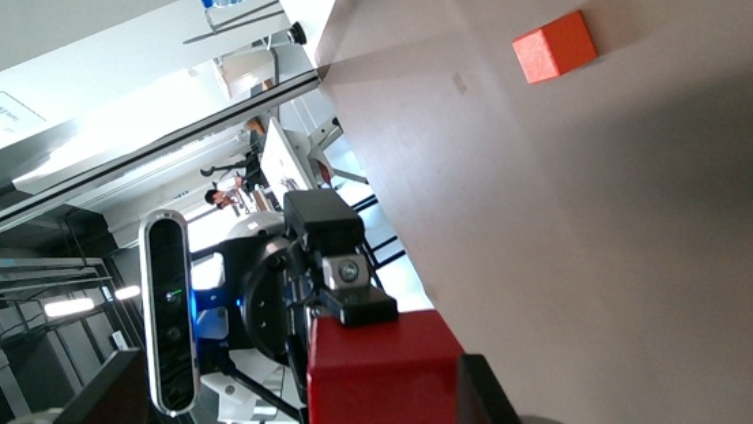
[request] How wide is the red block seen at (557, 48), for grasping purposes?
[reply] Approximately 1.9 inches.
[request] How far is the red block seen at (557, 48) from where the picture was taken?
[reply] Approximately 19.3 inches.
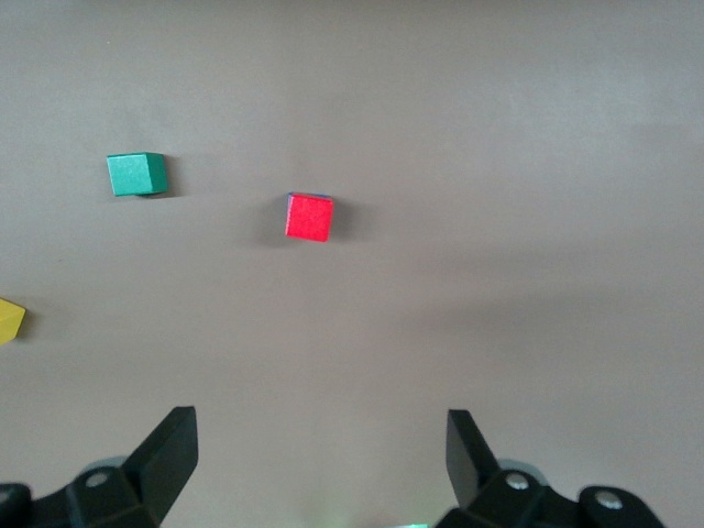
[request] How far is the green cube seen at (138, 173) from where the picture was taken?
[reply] Approximately 20.6 inches.
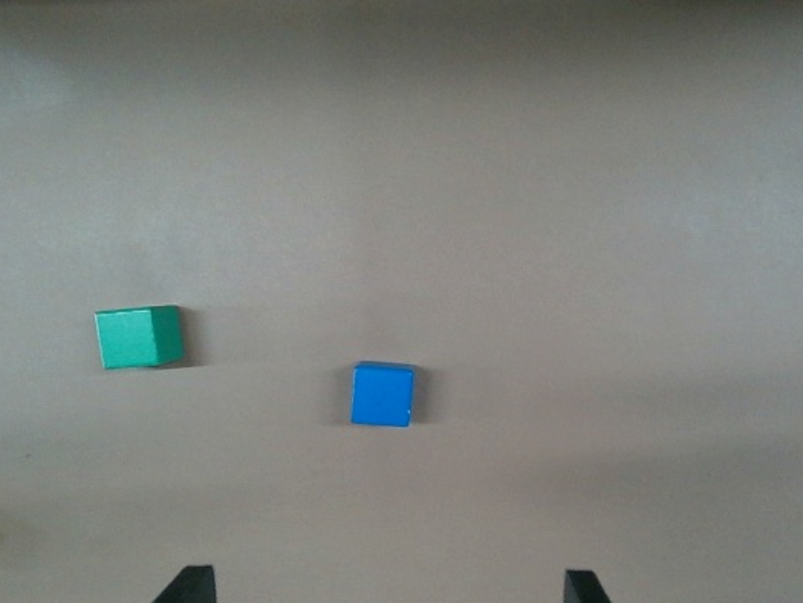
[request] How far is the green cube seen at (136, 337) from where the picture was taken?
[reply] Approximately 19.7 inches.
